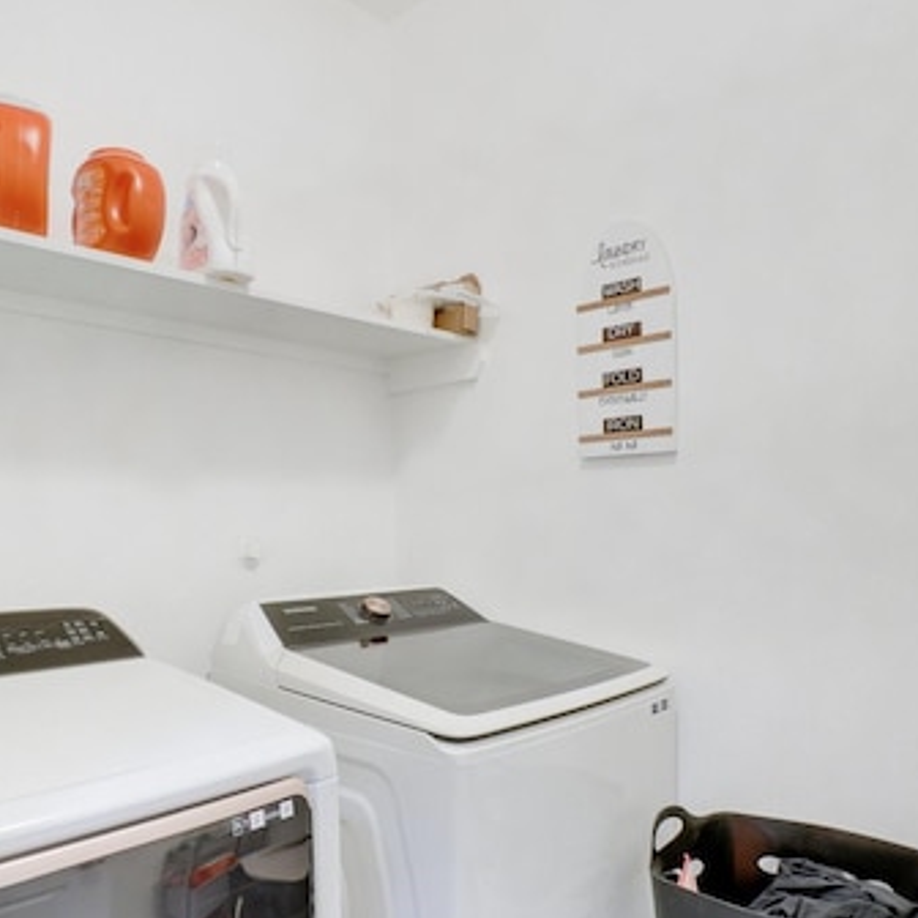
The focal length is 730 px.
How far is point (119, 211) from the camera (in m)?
1.364
